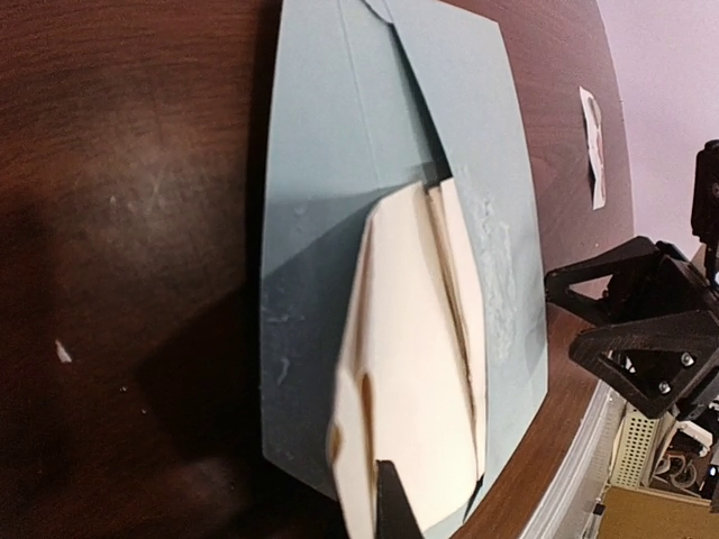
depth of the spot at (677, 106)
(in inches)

18.0 inches

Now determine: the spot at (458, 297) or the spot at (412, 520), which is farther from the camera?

the spot at (458, 297)

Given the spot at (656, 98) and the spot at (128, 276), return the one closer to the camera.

the spot at (128, 276)

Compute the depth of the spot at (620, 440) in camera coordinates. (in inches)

28.0 inches

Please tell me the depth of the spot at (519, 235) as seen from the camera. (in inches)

6.7 inches

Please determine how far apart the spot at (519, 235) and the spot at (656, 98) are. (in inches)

23.8 inches

